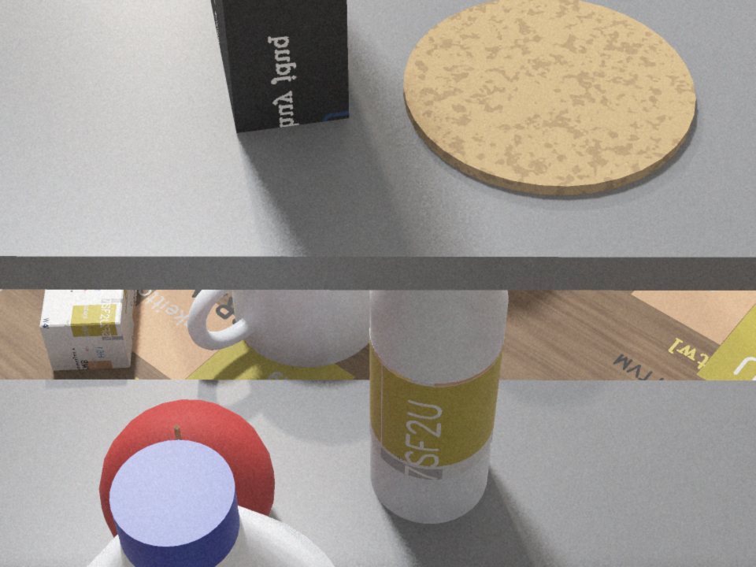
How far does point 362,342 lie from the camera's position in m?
0.739

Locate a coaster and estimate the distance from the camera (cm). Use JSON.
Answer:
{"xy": [549, 96], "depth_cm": 43.6}

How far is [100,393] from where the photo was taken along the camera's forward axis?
70.2 cm

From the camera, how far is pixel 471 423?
0.593 meters

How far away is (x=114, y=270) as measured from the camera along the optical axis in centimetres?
39.8

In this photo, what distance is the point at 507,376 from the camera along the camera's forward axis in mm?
730

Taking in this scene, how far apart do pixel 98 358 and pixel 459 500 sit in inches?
8.71

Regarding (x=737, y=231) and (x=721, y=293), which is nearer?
(x=737, y=231)

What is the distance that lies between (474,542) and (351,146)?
282mm

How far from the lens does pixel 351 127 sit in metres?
0.432

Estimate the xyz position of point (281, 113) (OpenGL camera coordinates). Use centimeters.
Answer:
(-3.1, 5.5, -42.6)

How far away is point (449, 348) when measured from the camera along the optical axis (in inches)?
21.50

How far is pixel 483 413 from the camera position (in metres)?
0.596

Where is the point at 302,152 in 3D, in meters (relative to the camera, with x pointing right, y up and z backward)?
(-0.024, 0.042, -0.424)

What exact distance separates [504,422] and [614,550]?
0.297ft

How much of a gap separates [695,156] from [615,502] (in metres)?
0.280

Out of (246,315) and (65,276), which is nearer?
(65,276)

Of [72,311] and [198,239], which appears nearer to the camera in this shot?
[198,239]
